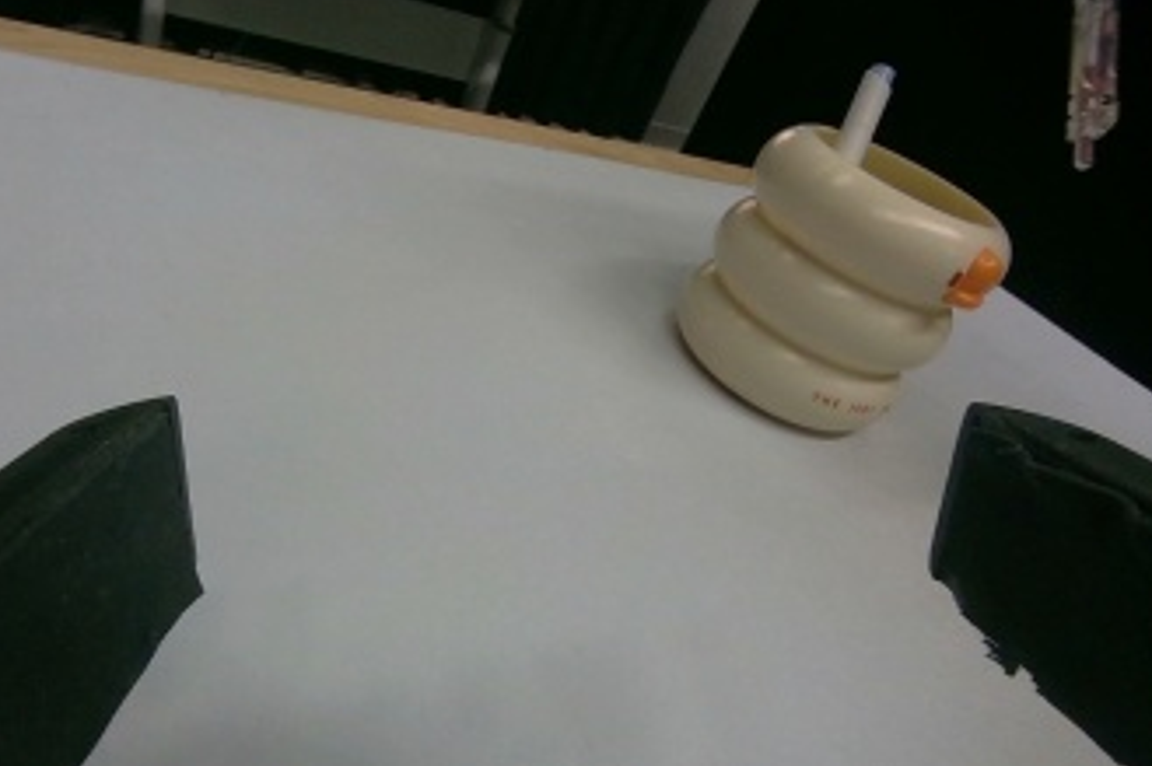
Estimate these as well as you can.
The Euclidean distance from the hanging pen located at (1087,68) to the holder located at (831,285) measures 10.1 centimeters.
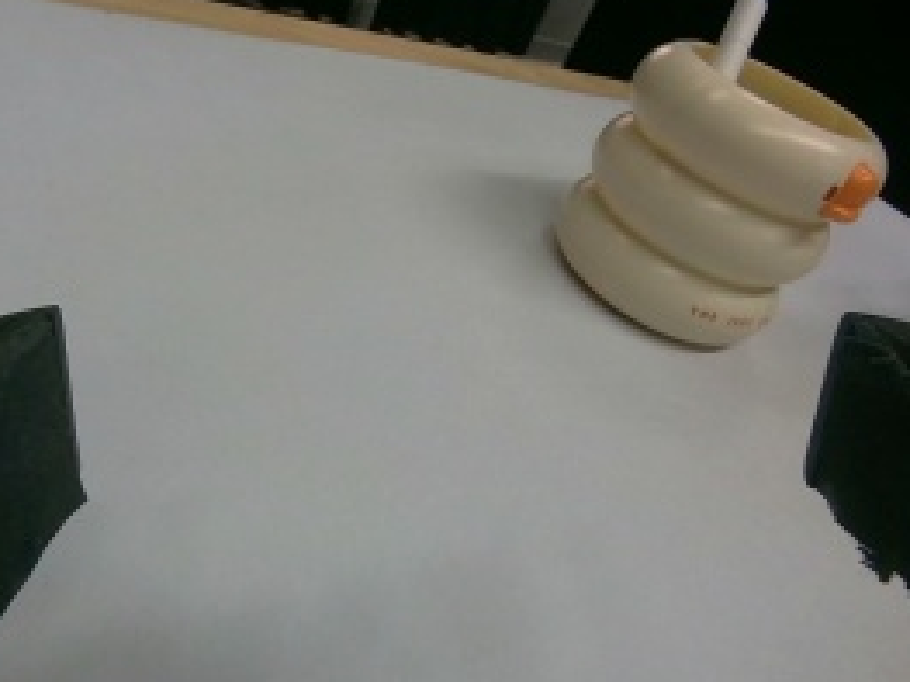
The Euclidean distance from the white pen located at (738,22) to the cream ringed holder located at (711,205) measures 7.3 centimeters.
